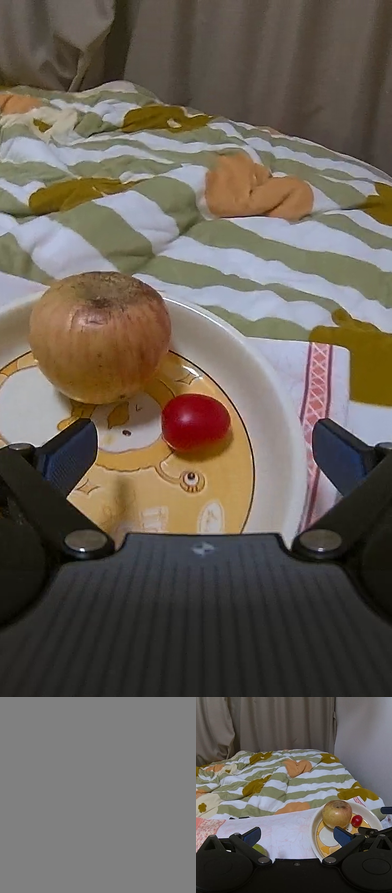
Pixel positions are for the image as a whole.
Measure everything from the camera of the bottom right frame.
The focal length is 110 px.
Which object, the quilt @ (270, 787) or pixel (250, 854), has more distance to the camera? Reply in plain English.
Between the quilt @ (270, 787) and pixel (250, 854), the greater distance from the camera belongs to the quilt @ (270, 787).
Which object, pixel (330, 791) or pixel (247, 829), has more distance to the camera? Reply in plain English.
Between pixel (330, 791) and pixel (247, 829), the greater distance from the camera belongs to pixel (330, 791).
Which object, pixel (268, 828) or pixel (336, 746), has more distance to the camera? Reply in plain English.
Between pixel (268, 828) and pixel (336, 746), the greater distance from the camera belongs to pixel (336, 746).
